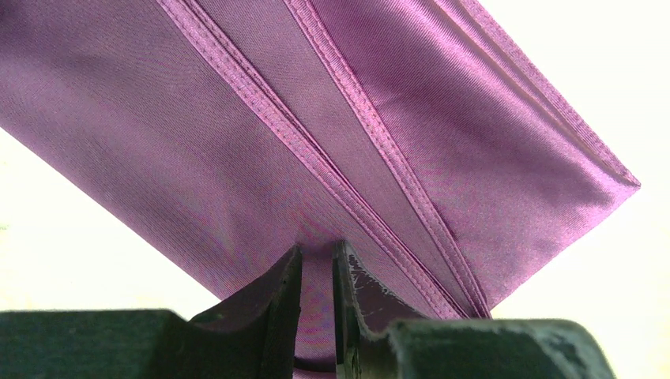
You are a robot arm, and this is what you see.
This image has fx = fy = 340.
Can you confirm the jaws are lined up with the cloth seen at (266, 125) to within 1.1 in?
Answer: No
